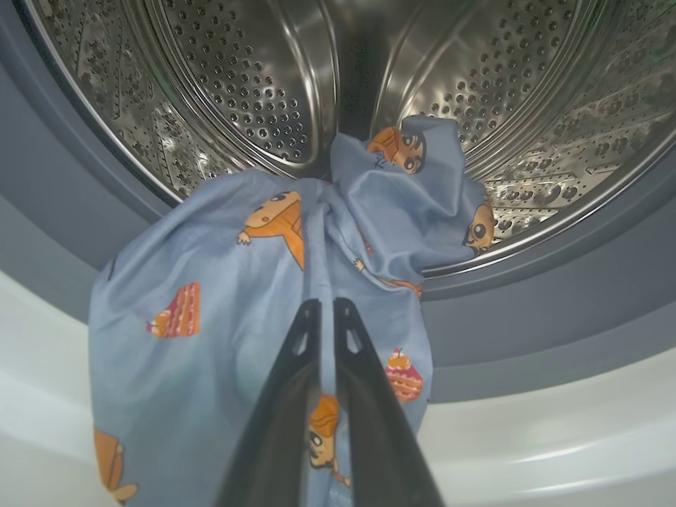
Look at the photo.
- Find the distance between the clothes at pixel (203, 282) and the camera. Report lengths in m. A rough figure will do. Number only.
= 0.12
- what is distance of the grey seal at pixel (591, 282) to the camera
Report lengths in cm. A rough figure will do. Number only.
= 15
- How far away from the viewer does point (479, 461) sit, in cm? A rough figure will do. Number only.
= 19
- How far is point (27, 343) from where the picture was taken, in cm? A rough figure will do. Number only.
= 14
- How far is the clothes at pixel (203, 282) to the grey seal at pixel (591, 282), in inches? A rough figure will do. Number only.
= 7
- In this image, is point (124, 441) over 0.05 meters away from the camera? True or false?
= true
